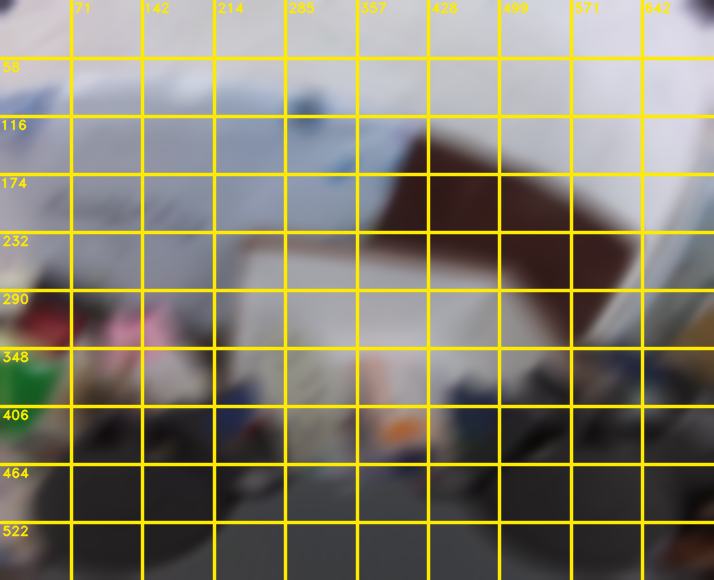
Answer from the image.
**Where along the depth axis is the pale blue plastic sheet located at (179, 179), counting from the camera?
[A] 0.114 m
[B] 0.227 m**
B

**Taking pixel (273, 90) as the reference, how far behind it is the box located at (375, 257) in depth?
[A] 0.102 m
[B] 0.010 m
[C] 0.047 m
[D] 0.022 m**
A

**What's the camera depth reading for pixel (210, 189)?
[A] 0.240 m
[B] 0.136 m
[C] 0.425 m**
A

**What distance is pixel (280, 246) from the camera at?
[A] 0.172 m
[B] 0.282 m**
B

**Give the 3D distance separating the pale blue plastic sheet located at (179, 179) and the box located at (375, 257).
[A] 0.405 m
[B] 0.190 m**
B

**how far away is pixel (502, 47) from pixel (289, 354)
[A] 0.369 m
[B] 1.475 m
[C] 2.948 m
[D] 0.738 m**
A

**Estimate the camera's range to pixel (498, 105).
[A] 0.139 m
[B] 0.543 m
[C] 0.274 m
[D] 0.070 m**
C

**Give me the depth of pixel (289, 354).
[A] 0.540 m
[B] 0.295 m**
B

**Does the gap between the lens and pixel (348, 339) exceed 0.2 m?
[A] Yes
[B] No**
A

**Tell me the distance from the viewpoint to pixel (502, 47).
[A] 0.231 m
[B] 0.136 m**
A

